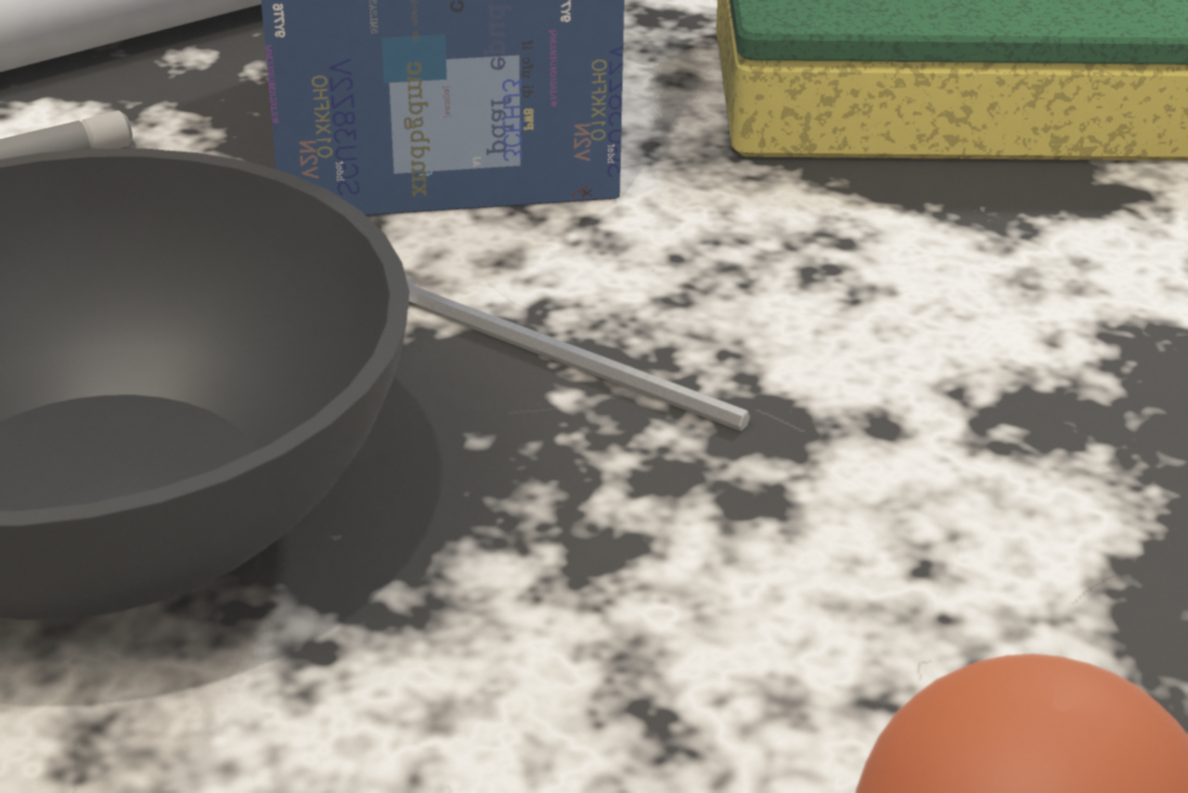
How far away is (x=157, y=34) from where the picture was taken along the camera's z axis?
1.512ft

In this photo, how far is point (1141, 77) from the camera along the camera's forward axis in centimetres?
40.2

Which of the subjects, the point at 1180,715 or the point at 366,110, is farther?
the point at 366,110

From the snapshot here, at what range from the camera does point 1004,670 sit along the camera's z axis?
0.225m

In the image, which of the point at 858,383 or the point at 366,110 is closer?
the point at 858,383

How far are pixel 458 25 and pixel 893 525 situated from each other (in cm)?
13.0

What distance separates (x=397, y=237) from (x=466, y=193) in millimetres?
17

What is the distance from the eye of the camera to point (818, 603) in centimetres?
29.6

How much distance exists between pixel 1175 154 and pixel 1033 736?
0.229 meters

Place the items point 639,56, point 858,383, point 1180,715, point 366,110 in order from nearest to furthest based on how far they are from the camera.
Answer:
point 1180,715
point 858,383
point 366,110
point 639,56

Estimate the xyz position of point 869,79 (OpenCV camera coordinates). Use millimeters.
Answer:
(57, -65, 402)

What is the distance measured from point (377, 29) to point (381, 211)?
0.039 meters

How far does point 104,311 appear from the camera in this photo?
335mm

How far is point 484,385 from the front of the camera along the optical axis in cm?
34.3

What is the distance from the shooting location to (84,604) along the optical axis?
0.268 meters

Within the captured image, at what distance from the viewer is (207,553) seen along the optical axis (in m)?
0.267

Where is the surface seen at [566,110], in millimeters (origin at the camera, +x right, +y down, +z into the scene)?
(-5, -56, 384)
